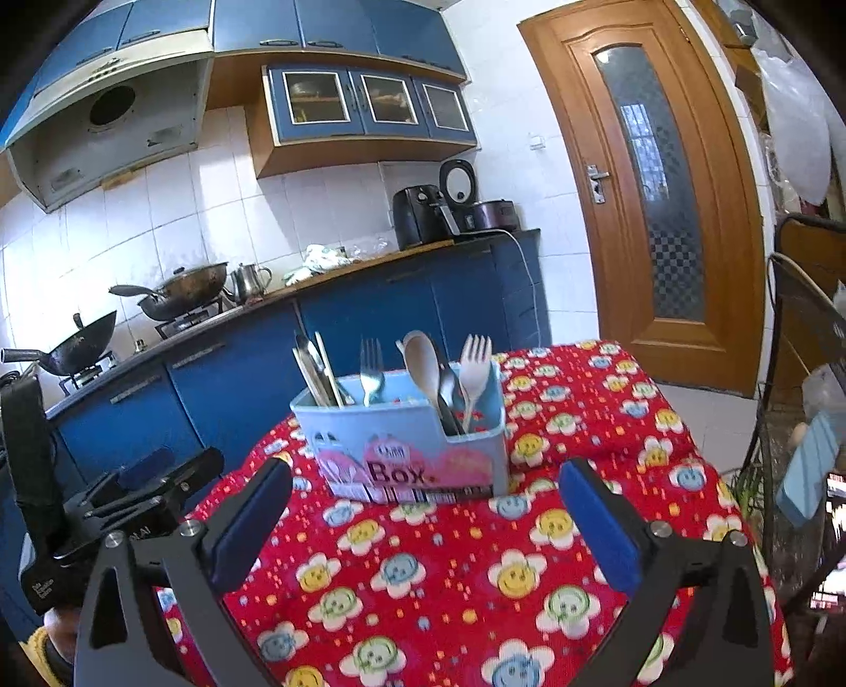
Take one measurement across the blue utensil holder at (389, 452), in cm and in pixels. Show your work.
Actual size ≈ 12.7 cm
Edges: (394, 371), (406, 502)
Apparent size = √((406 - 394)² + (502 - 371)²) = 132 px
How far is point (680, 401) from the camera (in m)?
1.11
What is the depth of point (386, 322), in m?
0.99
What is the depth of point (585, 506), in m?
0.09
